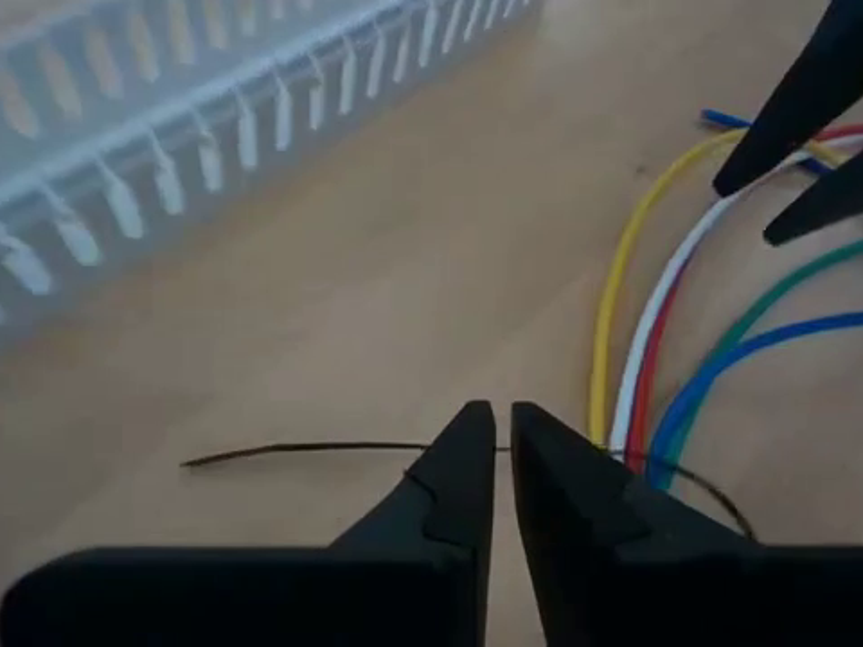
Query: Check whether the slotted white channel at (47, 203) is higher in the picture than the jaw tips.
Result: yes
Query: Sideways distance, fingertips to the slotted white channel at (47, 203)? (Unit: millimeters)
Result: left: 111 mm
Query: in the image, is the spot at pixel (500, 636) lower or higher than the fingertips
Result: lower
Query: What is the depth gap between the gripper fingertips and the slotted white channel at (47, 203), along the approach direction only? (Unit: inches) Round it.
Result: 2 in
